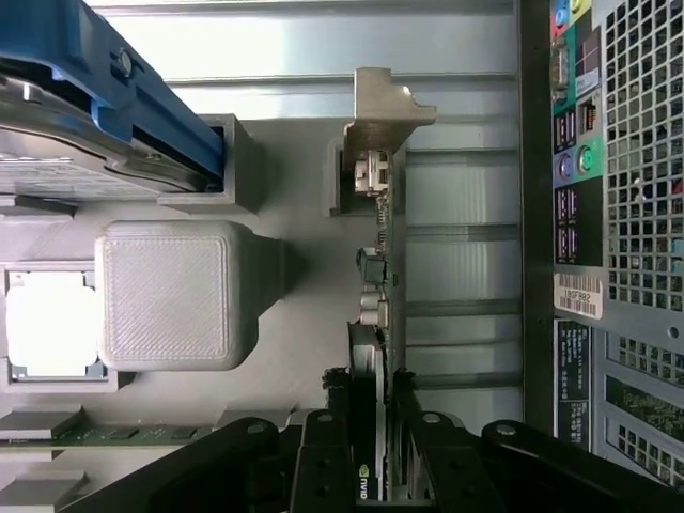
Input: Point (597,16) is how far from the camera? (Unit: m)
Output: Somewhere near 0.168 metres.
Input: Find the distance between the gpu near (387,257) and point (239,386). (Unit: m)
Output: They're about 0.119 metres apart.
Input: Out of the gpu near (387,257) and point (553,385), which one is the farther away?
Output: The more distant is point (553,385).
Input: From the camera's point of view, is point (97,270) or point (656,192) farther away?
Output: It would be point (656,192).
Input: Work out how far point (97,270) is from point (553,385). (Unit: m)
Output: approx 0.211 metres
Input: At what distance from the camera does point (239,386) appear? (Unit: m)
Output: Roughly 0.220 metres.
Input: What is the depth value of point (297,80)? (Unit: m)
Output: Maybe 0.221 metres.
Input: How far away does point (605,284) sit from the point where this was shot? (Unit: m)
Output: Point (605,284) sits about 0.169 metres away.
